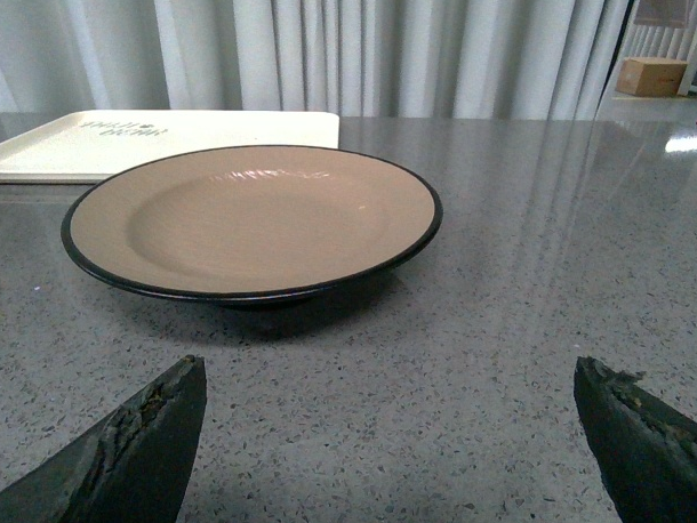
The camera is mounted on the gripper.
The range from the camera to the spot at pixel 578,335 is 25 centimeters.
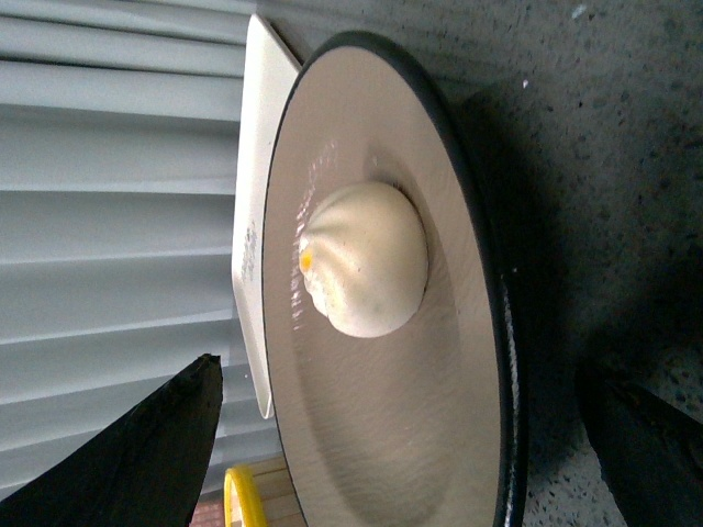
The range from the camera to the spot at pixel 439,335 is 15 centimeters.
